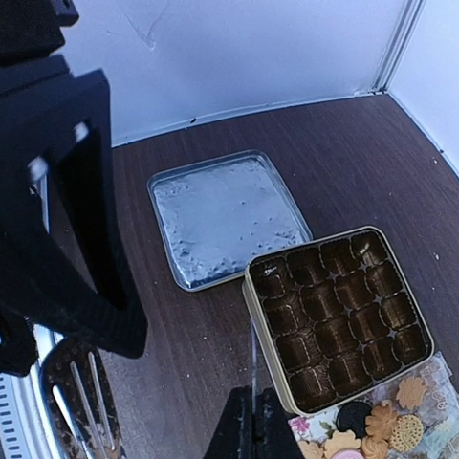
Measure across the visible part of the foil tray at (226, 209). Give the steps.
True size: about 18.8 cm
Edge pixels: (163, 236), (290, 194)
Apparent size = sqrt((290 - 163)^2 + (236 - 194)^2) = 134 px
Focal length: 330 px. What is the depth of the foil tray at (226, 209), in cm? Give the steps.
Distance = focal length * true size / apparent size = 330 * 18.8 / 134 = 46.3 cm
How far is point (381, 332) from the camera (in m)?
0.34
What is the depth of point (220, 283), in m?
0.39
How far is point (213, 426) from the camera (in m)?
0.31
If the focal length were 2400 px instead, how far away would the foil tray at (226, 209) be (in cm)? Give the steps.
Distance = focal length * true size / apparent size = 2400 * 18.8 / 134 = 336.7 cm
